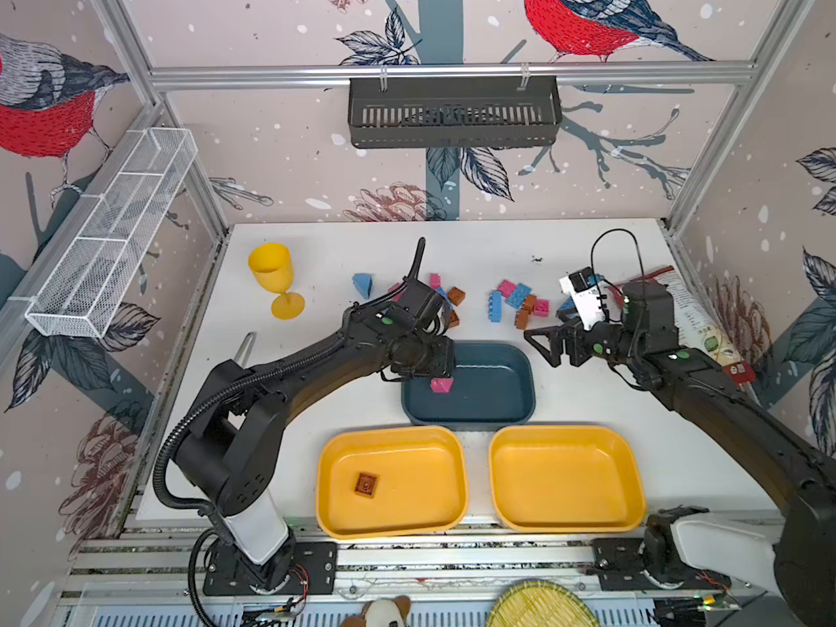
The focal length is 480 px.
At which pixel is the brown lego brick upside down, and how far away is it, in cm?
(365, 484), 81.2 cm
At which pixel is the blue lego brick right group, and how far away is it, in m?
(520, 291), 1.106 m
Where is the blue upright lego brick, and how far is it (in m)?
(496, 305), 1.062 m
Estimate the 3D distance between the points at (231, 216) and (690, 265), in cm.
120.8
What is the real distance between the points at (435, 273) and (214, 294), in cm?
52.2
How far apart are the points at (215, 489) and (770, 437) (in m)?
0.56
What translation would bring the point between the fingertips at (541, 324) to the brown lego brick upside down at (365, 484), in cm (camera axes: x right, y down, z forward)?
-30.9, 26.9, -3.2
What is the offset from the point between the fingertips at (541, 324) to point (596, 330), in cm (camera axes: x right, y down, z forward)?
5.9, -0.2, -10.2
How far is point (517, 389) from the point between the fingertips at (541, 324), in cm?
16.7
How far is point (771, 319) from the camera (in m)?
0.96
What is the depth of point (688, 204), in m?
1.22
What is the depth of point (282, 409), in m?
0.46
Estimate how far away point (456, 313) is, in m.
1.06
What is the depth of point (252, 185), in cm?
120.8
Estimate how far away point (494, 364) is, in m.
0.98
